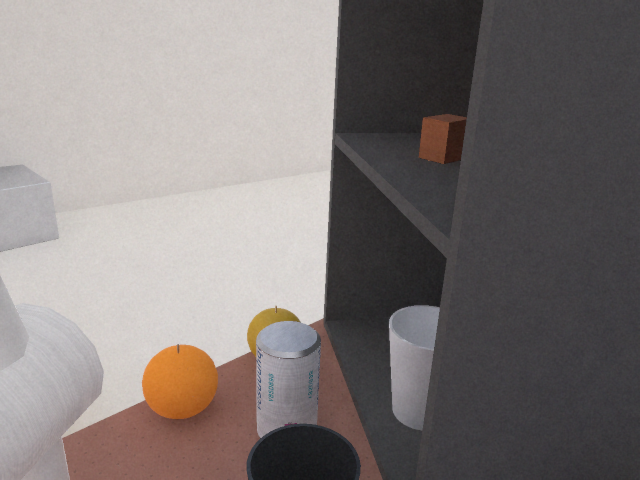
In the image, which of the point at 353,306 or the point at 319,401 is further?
the point at 353,306

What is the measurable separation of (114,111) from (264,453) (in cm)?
356.3

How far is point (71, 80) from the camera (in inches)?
132.83

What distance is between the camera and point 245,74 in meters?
4.057

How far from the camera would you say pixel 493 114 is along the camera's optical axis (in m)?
0.321

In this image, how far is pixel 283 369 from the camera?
0.528 meters

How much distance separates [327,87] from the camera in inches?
178.67

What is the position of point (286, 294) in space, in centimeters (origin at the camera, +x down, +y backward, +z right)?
(26.9, -267.1, -16.5)

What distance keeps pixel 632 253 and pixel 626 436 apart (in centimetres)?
17.7

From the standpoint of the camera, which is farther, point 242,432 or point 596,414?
point 242,432

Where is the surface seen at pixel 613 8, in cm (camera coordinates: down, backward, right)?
(-13.3, -31.0, 16.8)

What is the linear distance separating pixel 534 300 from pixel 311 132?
4326 mm

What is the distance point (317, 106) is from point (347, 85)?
13.087 ft

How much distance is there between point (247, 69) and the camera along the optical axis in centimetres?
405.3

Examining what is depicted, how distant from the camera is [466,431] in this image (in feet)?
1.371

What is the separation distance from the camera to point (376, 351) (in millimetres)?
722

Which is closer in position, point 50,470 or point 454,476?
point 50,470

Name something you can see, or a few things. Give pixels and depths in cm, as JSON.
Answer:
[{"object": "can", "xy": [287, 375], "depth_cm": 53.1}]
